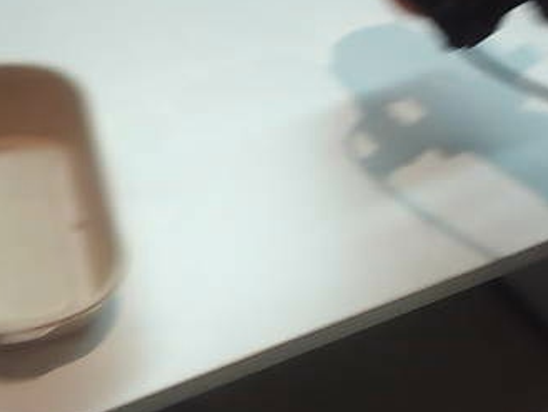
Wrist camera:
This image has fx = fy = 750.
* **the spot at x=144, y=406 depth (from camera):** 38.9 cm
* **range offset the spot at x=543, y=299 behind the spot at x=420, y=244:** 79.4 cm
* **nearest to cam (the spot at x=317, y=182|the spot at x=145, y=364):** the spot at x=145, y=364
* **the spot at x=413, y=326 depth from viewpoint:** 128.5 cm
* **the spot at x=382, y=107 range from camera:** 53.7 cm
